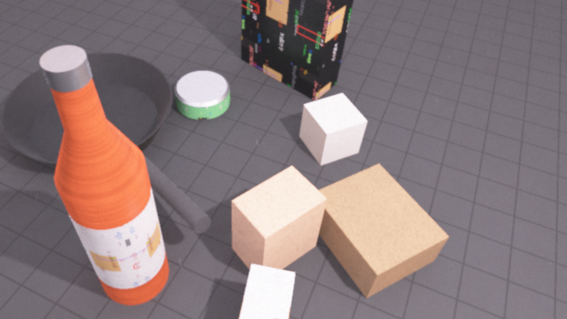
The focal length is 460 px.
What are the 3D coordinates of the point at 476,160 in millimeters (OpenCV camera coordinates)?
(274, 1, 682)

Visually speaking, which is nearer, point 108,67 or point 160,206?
point 160,206

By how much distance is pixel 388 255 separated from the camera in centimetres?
50.2

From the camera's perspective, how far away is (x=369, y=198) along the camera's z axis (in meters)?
0.550

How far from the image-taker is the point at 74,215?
1.228 feet

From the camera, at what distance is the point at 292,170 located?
20.25 inches

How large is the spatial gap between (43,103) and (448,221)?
23.98 inches

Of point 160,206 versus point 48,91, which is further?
point 48,91

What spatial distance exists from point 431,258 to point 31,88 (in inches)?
23.95

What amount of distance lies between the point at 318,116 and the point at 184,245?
0.804 feet

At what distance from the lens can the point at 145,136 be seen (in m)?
0.659

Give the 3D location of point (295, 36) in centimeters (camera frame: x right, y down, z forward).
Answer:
(1.7, -18.5, 68.9)

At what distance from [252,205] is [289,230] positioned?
46 millimetres

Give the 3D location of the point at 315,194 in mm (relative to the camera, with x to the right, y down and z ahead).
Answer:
(34, 37, 495)

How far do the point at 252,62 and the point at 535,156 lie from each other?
0.455 meters

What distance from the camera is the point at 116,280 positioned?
1.479 ft

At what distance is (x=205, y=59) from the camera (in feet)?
2.618

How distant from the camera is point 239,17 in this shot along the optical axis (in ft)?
2.935

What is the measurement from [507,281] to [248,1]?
1.709 ft

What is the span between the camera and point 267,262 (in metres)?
0.497
